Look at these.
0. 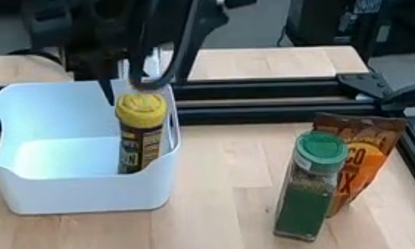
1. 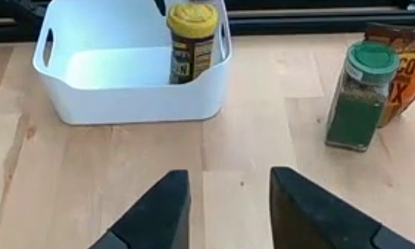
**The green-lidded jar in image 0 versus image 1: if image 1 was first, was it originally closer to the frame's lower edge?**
No.

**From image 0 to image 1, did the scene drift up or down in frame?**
Up.

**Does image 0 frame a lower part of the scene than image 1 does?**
No.

